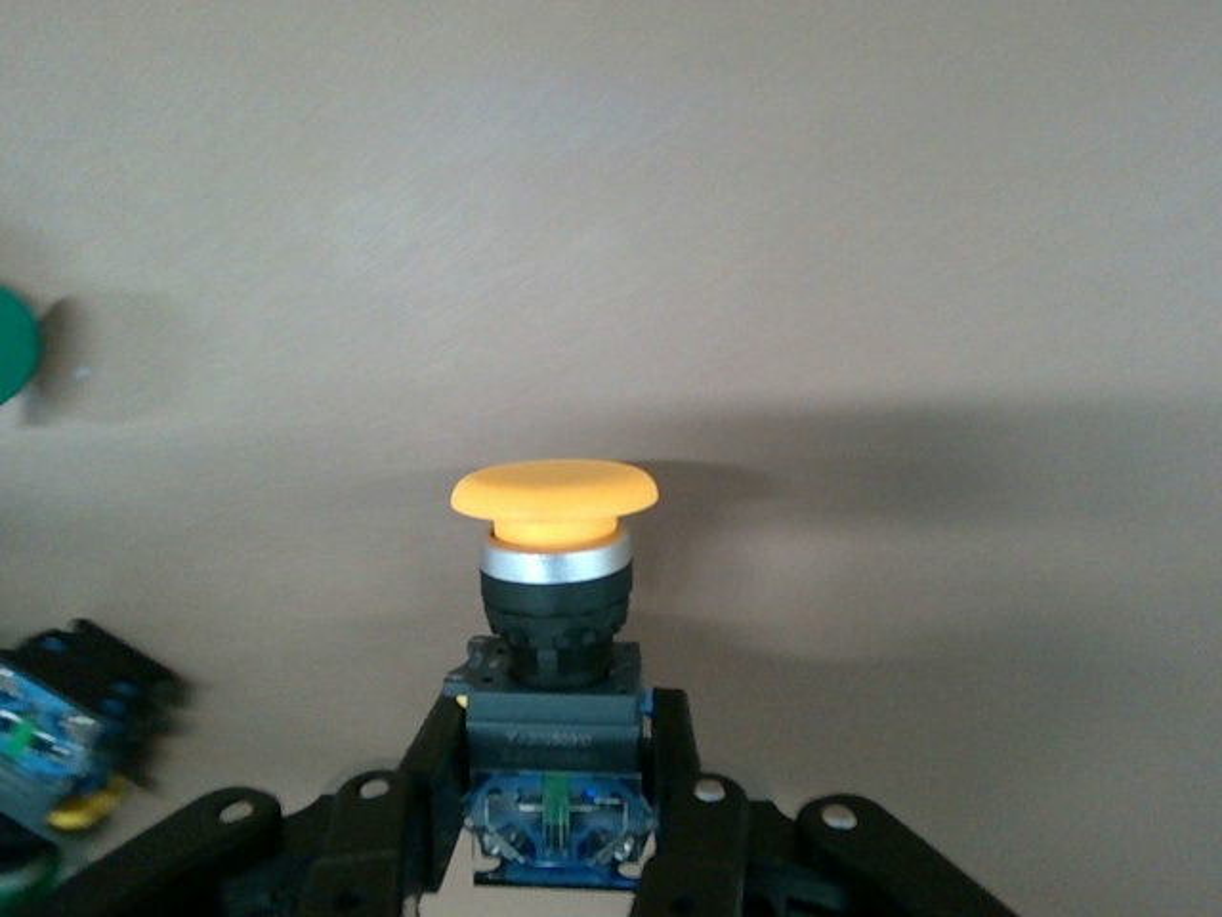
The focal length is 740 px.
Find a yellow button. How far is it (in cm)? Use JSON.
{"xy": [554, 505], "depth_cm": 12.6}
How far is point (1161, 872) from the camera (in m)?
0.191
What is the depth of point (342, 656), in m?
0.206
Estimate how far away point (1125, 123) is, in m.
0.164
